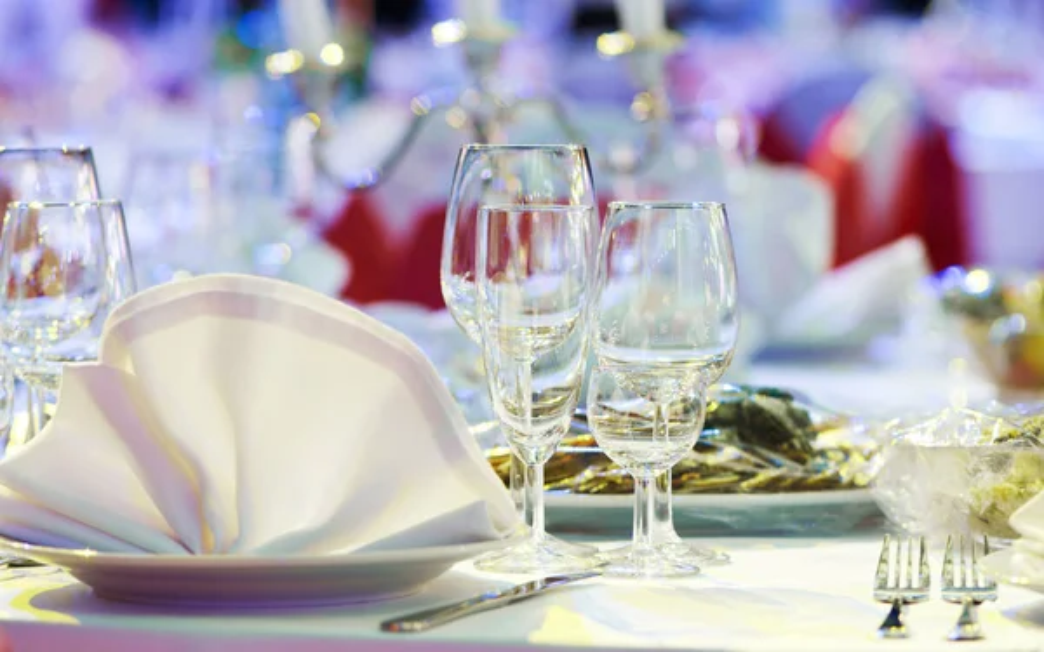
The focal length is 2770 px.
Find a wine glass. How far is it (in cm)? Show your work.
Position in the image: (665, 317)
Opposite edges: (665, 202), (679, 560)
Span in the image = √((679 − 665)² + (560 − 202)²) = 358 px
Real span ≈ 19.0 cm
Distance from the camera = focal length × real span ÷ span in the image = 2770 × 19.0 ÷ 358 = 147.0 cm
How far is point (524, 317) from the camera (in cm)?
148.0
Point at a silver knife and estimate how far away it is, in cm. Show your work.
Position in the image: (479, 604)
Opposite edges: (383, 630), (599, 572)
Span in the image = √((599 − 383)² + (630 − 572)²) = 224 px
Real span ≈ 11.0 cm
Distance from the camera = focal length × real span ÷ span in the image = 2770 × 11.0 ÷ 224 = 136.0 cm
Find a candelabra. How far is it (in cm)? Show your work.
Position in the image: (503, 106)
Opposite edges: (291, 124), (663, 89)
Span in the image = √((663 − 291)² + (124 − 89)²) = 374 px
Real span ≈ 34.7 cm
Distance from the camera = focal length × real span ÷ span in the image = 2770 × 34.7 ÷ 374 = 257.0 cm
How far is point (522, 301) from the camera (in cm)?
148.0
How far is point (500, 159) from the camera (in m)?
1.55
